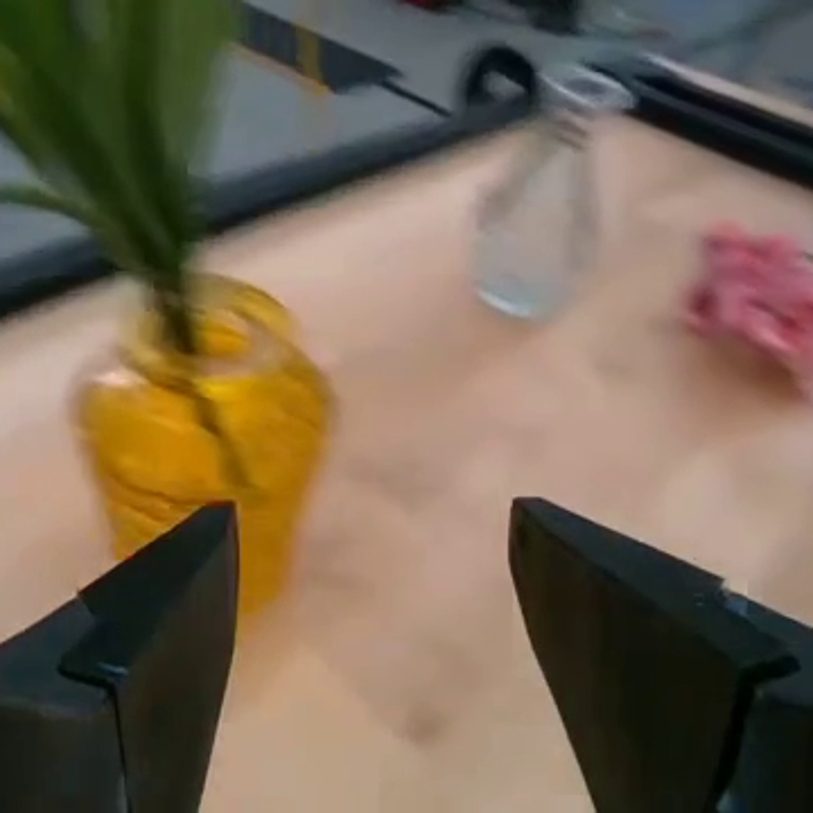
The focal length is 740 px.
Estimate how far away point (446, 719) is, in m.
0.23
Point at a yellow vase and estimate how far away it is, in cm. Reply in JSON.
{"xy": [168, 466], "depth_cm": 18.6}
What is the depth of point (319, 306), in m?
0.38
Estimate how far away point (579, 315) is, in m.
0.40
